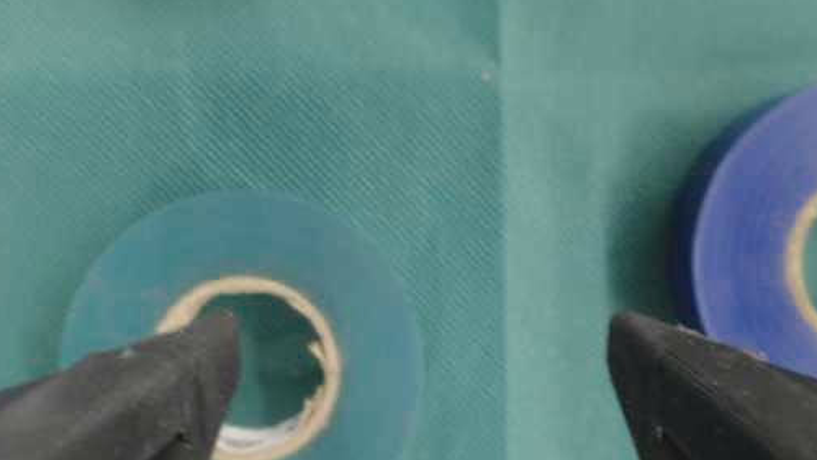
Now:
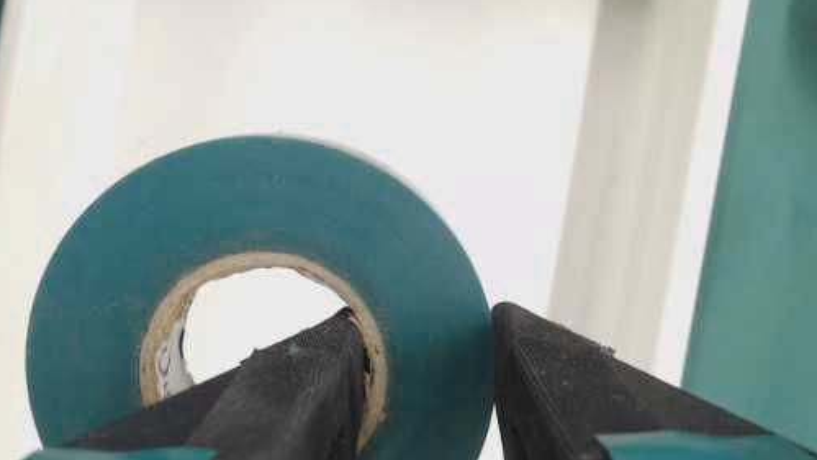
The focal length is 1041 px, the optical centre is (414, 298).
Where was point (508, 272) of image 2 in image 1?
out of view
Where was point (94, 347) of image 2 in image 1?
moved
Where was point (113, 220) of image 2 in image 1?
moved
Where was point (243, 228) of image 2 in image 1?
moved
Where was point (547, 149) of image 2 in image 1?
out of view
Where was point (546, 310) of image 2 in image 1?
out of view
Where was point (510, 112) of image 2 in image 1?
out of view
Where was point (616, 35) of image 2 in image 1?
out of view
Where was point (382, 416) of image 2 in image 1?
moved
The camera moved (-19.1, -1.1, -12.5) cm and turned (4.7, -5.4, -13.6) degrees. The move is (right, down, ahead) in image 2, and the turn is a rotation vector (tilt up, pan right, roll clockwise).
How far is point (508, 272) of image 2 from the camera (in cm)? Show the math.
Same point in image 1: out of view, so can't triangulate
Depth by eye: about 35.8 cm
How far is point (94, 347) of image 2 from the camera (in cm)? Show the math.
Same point in image 1: it moved, so can't triangulate
Depth by eye: about 13.4 cm
